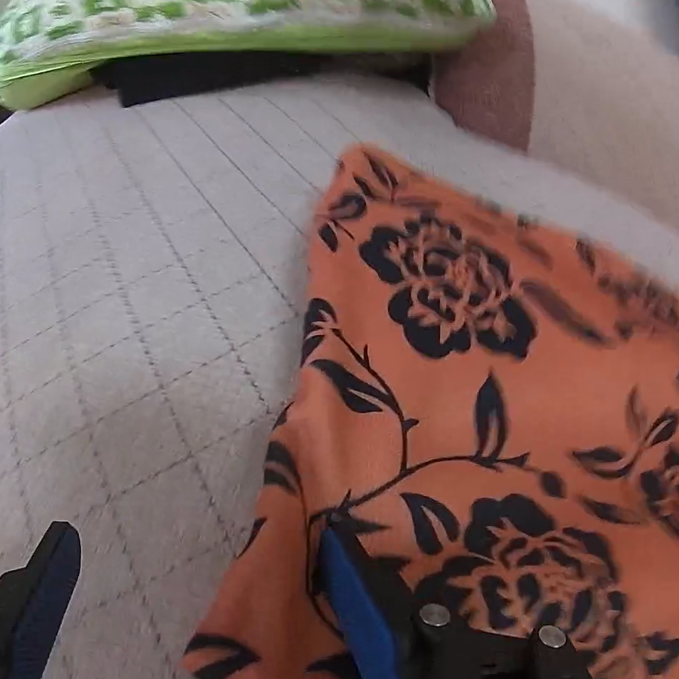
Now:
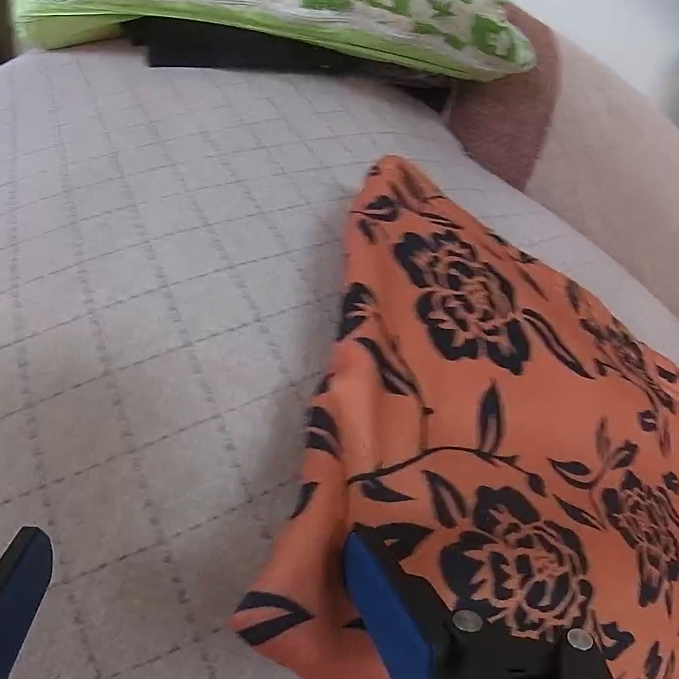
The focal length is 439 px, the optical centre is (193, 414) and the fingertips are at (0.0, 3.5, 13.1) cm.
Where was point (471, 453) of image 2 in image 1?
[468, 461]
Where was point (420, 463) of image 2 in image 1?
[401, 485]
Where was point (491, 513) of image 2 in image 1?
[489, 531]
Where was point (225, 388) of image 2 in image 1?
[198, 427]
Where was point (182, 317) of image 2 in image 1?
[155, 360]
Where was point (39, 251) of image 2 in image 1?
[25, 315]
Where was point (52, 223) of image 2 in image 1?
[36, 286]
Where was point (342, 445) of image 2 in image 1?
[301, 480]
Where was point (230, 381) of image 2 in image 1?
[204, 419]
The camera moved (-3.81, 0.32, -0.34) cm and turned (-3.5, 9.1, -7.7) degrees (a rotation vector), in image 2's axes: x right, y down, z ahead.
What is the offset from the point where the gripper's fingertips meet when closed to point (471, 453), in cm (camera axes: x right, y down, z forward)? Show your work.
Match in image 1: (468, 461)
Lens distortion: too large to triangulate
Estimated depth ≈ 14.7 cm
Right of the camera ≈ 10.9 cm
Down from the camera ≈ 1.5 cm
From the fingertips = (right, down, depth) - fingertips = (10.9, 1.5, 14.7) - (0.0, 3.5, 13.1) = (10.9, -2.0, 1.6) cm
If I closed now, would that point be between the fingertips? no
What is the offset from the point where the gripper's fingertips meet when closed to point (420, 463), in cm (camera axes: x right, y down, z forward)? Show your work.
Match in image 1: (401, 485)
Lens distortion: too large to triangulate
Estimated depth ≈ 14.2 cm
Right of the camera ≈ 8.2 cm
Down from the camera ≈ 1.8 cm
From the fingertips = (right, down, depth) - fingertips = (8.2, 1.8, 14.2) - (0.0, 3.5, 13.1) = (8.2, -1.7, 1.1) cm
If I closed now, would that point be between the fingertips? no
